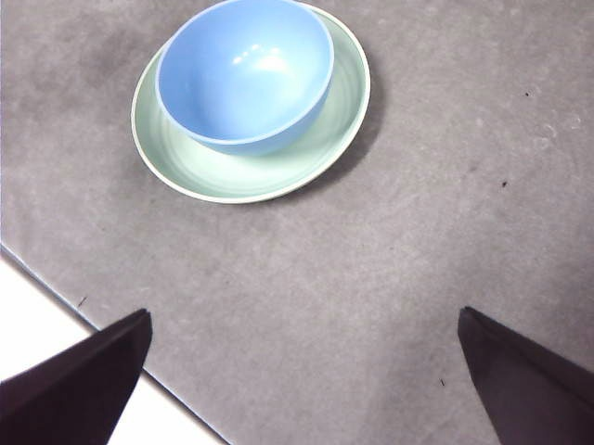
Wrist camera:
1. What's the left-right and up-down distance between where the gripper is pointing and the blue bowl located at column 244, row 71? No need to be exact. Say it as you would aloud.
Fifty-three millimetres left / sixty-one millimetres up
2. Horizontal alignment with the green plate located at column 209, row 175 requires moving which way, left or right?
Left
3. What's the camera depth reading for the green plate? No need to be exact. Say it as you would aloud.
Three hundred forty-five millimetres
